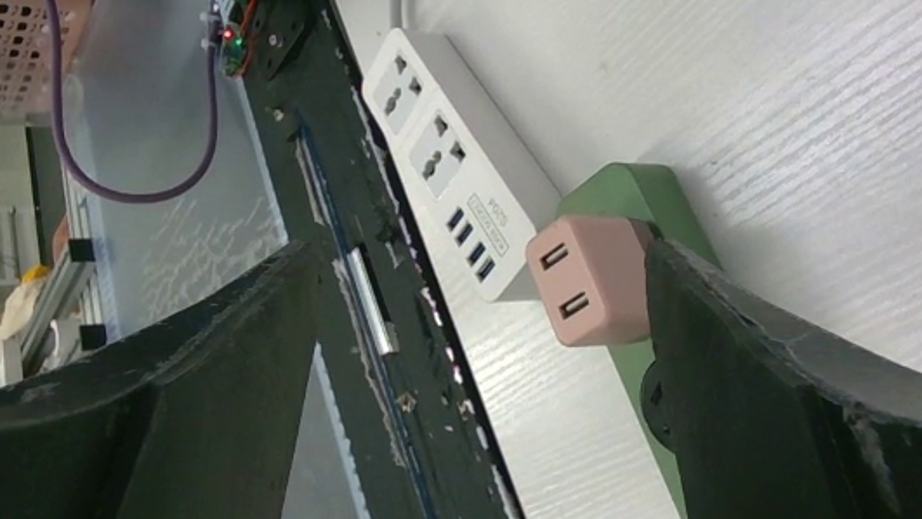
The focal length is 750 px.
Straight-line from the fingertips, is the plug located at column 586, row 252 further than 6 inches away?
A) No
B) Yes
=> A)
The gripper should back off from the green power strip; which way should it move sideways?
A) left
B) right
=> A)
